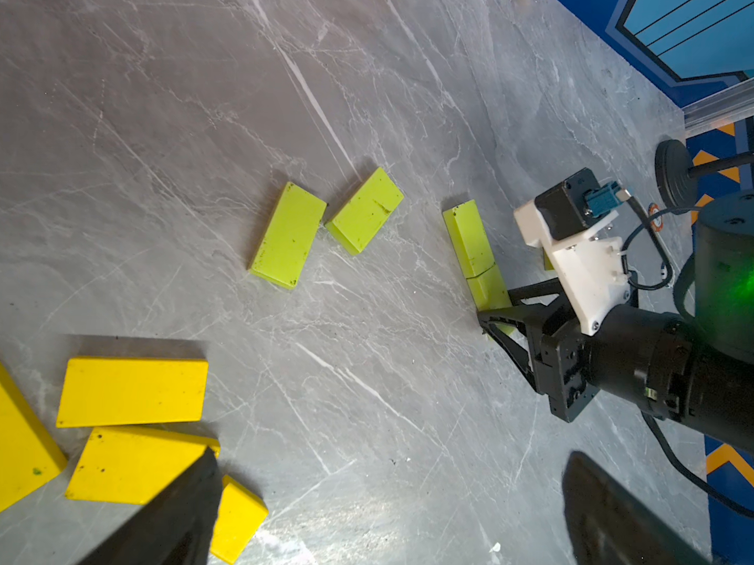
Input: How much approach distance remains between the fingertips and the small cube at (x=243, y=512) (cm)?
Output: about 5.7 cm
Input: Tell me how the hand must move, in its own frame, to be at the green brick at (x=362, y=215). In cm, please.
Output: 2.4 cm left, 0.7 cm up, 18.4 cm forward
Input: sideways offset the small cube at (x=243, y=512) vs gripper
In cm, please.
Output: 8.5 cm left
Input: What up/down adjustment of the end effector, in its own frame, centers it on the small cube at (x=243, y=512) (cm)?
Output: 11.4 cm down
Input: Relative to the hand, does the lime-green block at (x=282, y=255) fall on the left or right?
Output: left
